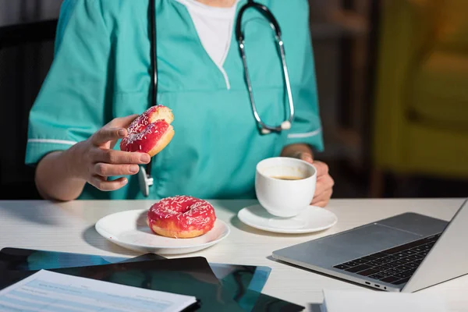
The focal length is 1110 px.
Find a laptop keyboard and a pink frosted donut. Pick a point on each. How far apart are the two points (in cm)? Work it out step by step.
Laptop keyboard: pixel (391, 261), depth ≈ 139.9 cm
Pink frosted donut: pixel (181, 217), depth ≈ 144.1 cm
Gap in the image plane ≈ 27.3 cm
Depth gap = 144.1 - 139.9 = 4.2 cm
Straight-line distance = sqrt(gap in the image plane^2 + depth gap^2) = sqrt(27.3^2 + 4.2^2) = 27.6 cm
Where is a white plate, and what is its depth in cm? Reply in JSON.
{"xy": [151, 242], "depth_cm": 143.2}
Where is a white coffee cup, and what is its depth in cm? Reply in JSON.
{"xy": [284, 188], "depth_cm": 152.2}
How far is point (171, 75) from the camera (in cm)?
177.0
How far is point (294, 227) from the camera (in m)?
1.525
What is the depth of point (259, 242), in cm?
148.5
